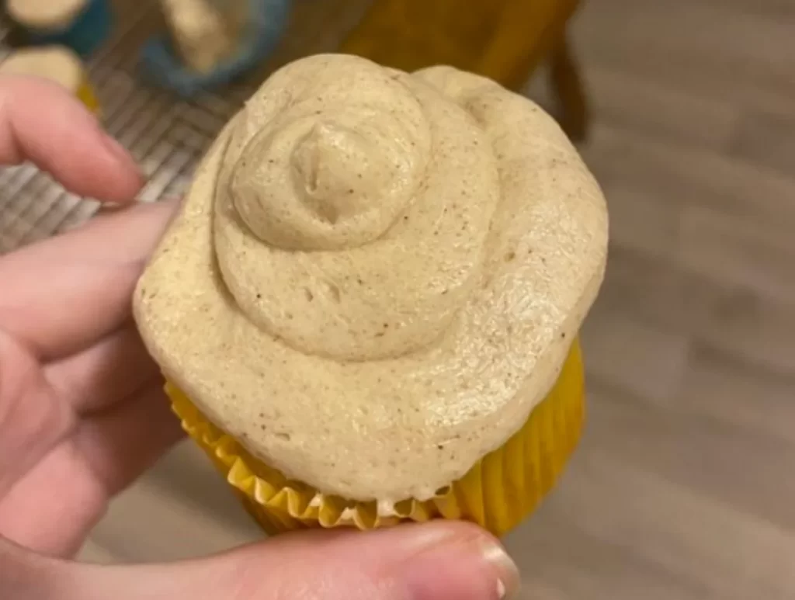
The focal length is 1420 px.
### How wide is the cupcake at pixel (380, 297), so I know how far to open the claw, in inches? Leave out the unit.
2.7

